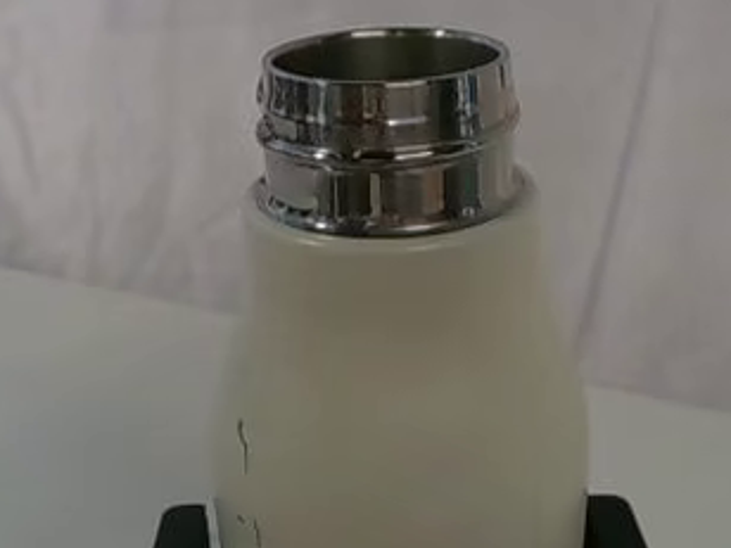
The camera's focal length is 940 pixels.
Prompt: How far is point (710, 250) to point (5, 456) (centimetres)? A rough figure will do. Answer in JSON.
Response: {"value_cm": 36}

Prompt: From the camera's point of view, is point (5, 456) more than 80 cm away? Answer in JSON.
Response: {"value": false}

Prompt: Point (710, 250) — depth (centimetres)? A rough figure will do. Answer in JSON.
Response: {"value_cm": 49}

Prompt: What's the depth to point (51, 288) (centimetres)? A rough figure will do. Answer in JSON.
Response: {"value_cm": 56}

